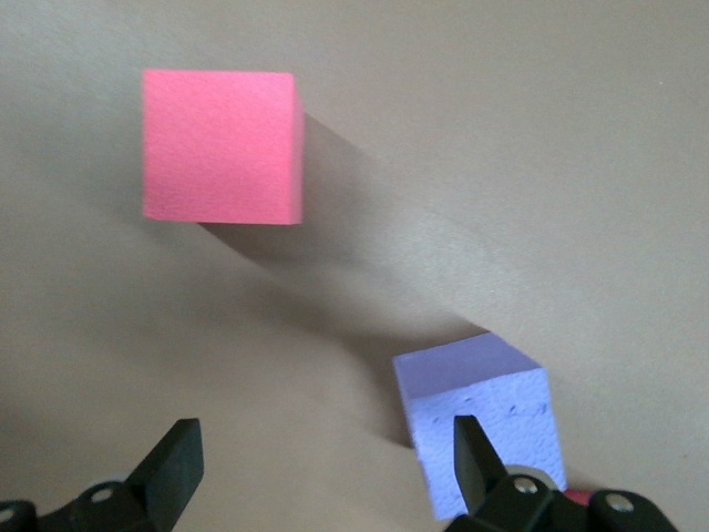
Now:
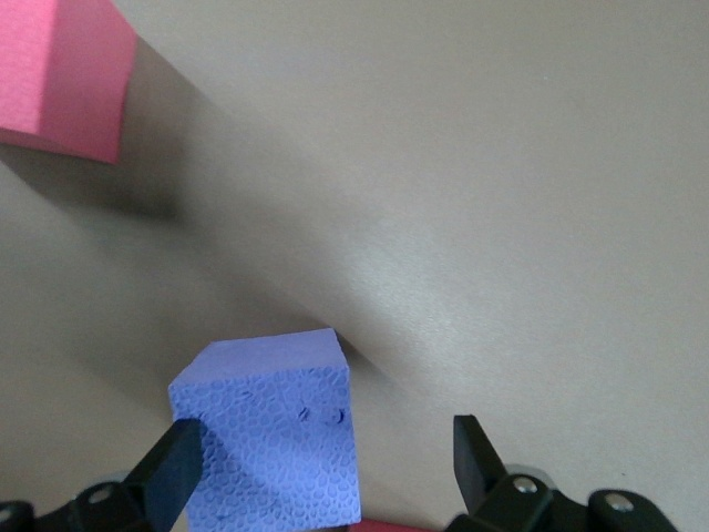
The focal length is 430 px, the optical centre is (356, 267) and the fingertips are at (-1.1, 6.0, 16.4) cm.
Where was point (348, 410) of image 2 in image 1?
[549, 403]
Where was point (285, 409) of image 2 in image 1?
[499, 408]
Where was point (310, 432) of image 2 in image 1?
[520, 424]
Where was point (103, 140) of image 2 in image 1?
[298, 207]
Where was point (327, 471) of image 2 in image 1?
[536, 453]
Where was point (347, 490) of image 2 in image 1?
[553, 466]
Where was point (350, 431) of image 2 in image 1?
[552, 419]
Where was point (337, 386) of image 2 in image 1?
[539, 385]
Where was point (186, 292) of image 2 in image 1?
[365, 316]
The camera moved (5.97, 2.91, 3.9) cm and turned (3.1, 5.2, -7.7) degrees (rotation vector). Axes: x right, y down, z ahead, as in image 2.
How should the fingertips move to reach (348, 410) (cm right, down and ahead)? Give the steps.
In image 1: (549, 403)
Lens distortion: small
Corrected for the turn = (549, 403) rotated by (-3.1, -5.2, 7.7) degrees = (486, 446)
Disparity in x = 486 - 348 = 138 px
Pixels from centre = 486 - 356 = 130 px
Depth = (focal length · move right - pixels from centre · move ahead) / disparity = (430 · 5.97 - 130 · 3.9) / 138 = (2567.1 - 507) / 138 = 2060.1 / 138 = 14.9 cm
Right of the camera = (x - centre x) · depth / focal length = (348 - 356) · 14.9 / 430 = -0.3 cm
Down from the camera = (y - centre y) · depth / focal length = (410 - 267) · 14.9 / 430 = 5.0 cm
Offset = (right, down, depth) - fingertips = (-0.3, 5.0, 14.9) - (-1.1, 6.0, 16.4) = (0.8, -1.0, -1.5) cm
Is that point where the fingertips would close? maybe
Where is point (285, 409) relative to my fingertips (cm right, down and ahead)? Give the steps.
In image 1: (499, 408)
Lens distortion: small
Corrected for the turn = (499, 408) rotated by (-3.1, -5.2, 7.7) degrees = (438, 446)
Disparity in x = 438 - 285 = 153 px
Pixels from centre = 438 - 356 = 82 px
Depth = (focal length · move right - pixels from centre · move ahead) / disparity = (430 · 5.97 - 82 · 3.9) / 153 = (2567.1 - 319.8) / 153 = 2247.3 / 153 = 14.7 cm
Right of the camera = (x - centre x) · depth / focal length = (285 - 356) · 14.7 / 430 = -2.4 cm
Down from the camera = (y - centre y) · depth / focal length = (409 - 267) · 14.7 / 430 = 4.9 cm
Offset = (right, down, depth) - fingertips = (-2.4, 4.9, 14.7) - (-1.1, 6.0, 16.4) = (-1.3, -1.1, -1.7) cm
Is that point where the fingertips would close? maybe
